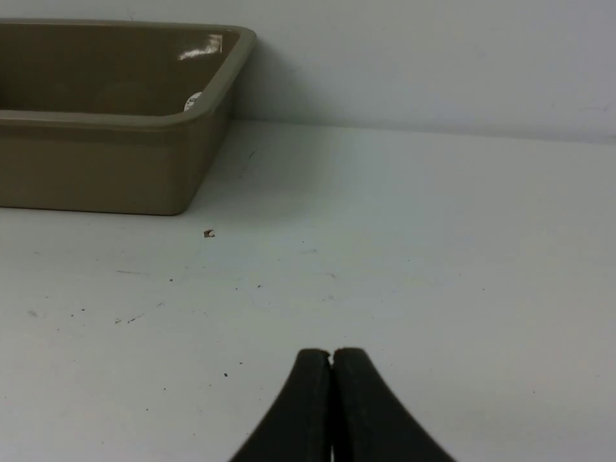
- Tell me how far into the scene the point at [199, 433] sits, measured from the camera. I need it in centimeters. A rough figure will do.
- 29 cm
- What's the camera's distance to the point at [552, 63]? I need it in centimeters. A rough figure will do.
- 53 cm
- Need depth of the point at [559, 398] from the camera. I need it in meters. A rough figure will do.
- 0.30 m
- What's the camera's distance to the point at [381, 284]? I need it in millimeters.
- 383 mm
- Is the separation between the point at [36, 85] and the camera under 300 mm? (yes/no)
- No
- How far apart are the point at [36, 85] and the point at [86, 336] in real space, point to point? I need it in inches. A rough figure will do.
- 14 in
